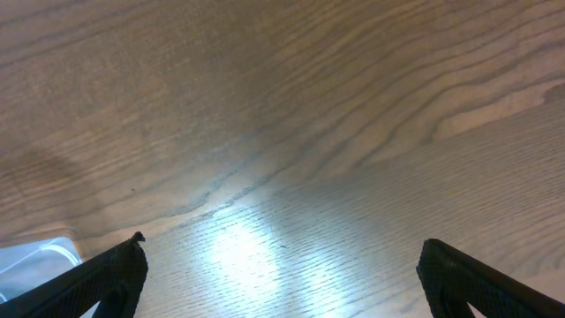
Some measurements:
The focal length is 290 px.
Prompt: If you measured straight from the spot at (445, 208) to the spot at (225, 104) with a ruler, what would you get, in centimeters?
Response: Roughly 23.6 centimeters in a straight line.

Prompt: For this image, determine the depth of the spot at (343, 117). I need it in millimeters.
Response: The spot at (343, 117) sits about 261 millimeters away.

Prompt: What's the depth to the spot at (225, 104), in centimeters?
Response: Around 25.9 centimeters.

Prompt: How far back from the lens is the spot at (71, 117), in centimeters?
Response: Around 26.2 centimeters.

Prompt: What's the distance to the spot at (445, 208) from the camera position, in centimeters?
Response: Its depth is about 28.2 centimeters.

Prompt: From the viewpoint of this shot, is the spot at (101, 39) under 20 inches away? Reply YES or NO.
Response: YES.

